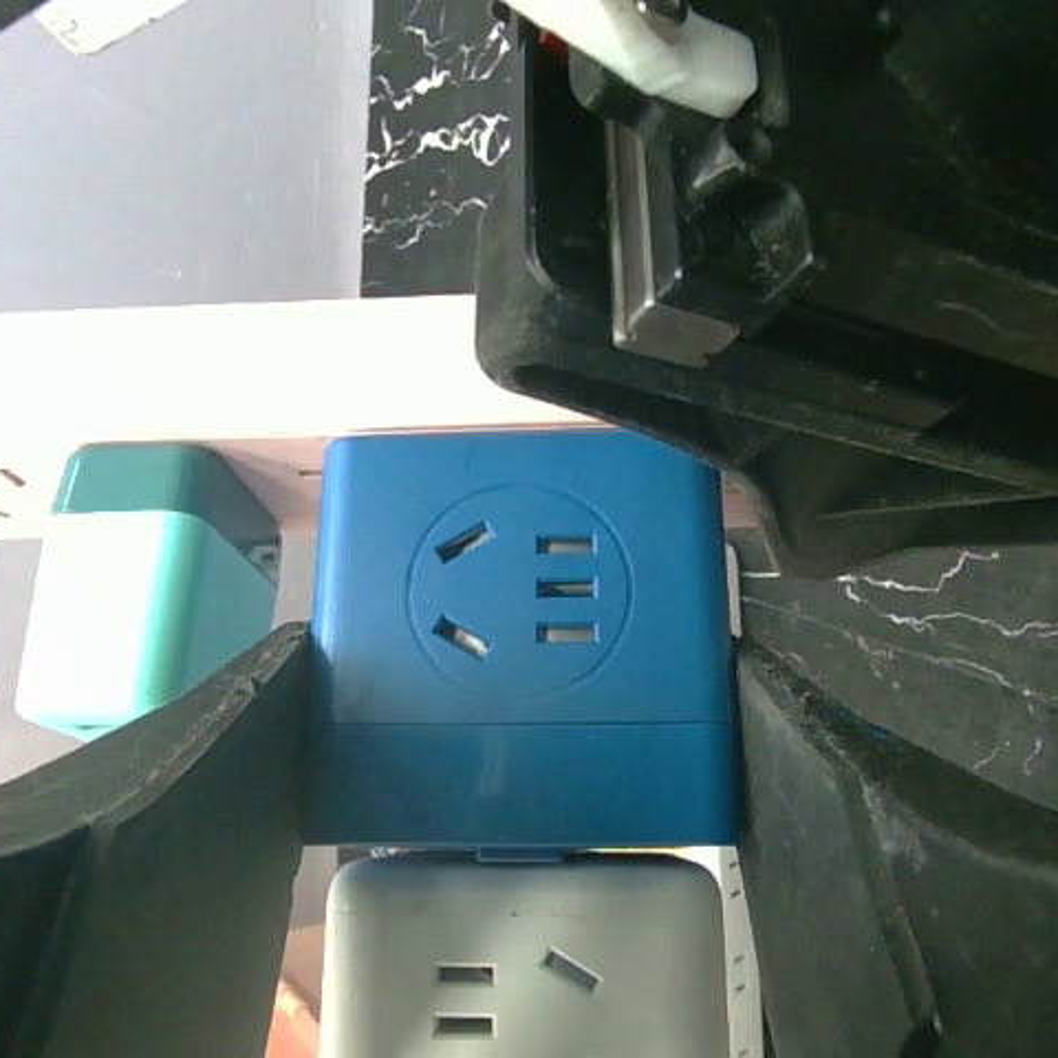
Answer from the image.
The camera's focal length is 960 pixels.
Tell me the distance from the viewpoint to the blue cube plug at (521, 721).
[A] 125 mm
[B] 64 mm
[A]

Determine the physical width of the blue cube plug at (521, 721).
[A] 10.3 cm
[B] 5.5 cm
[B]

